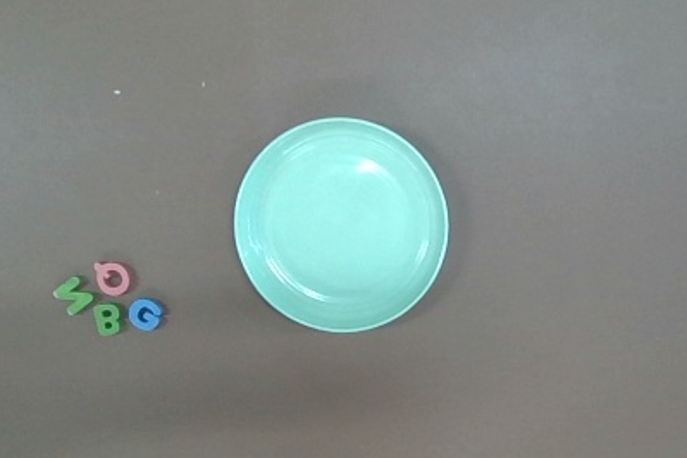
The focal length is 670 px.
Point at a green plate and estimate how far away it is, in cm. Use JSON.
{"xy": [341, 224], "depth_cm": 63.6}
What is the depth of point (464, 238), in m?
0.64
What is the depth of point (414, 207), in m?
0.63
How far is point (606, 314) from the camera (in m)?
0.65
